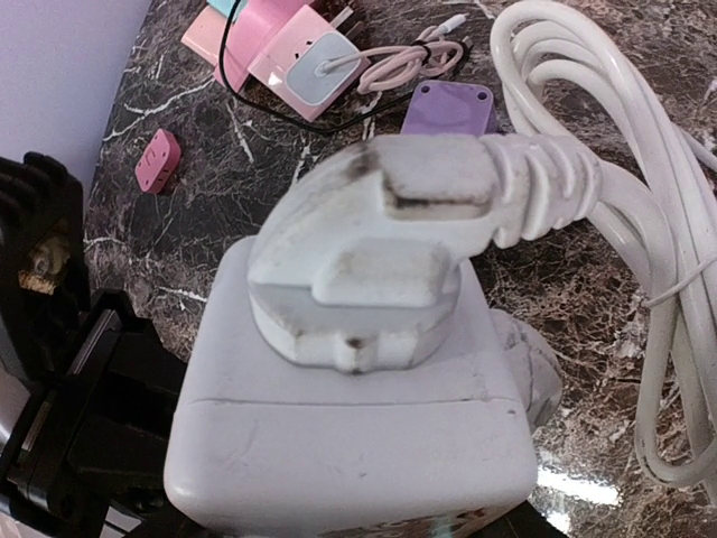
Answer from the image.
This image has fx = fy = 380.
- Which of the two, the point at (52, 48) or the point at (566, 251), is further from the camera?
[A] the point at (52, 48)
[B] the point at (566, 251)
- A
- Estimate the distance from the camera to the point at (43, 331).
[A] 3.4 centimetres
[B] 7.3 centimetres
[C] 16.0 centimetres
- B
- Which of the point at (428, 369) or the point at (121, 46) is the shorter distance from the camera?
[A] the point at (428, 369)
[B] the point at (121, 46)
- A
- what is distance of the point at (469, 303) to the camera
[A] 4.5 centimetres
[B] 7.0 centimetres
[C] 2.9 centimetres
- B
